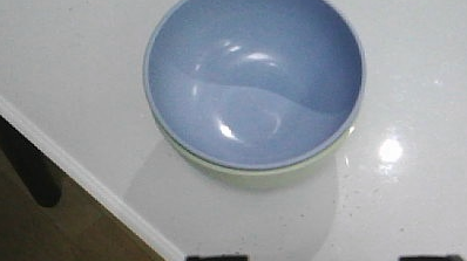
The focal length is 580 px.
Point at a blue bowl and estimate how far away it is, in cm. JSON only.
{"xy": [256, 63], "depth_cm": 41.1}
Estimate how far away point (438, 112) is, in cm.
42.9
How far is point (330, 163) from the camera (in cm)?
40.2
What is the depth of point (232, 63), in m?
0.407
